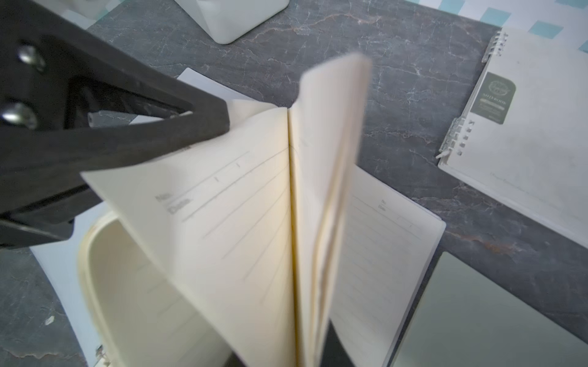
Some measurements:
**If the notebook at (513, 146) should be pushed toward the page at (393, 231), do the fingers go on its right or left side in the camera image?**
right

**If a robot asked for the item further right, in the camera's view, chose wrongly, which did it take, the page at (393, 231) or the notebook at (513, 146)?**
the page

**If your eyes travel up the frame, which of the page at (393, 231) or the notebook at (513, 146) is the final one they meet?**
the notebook

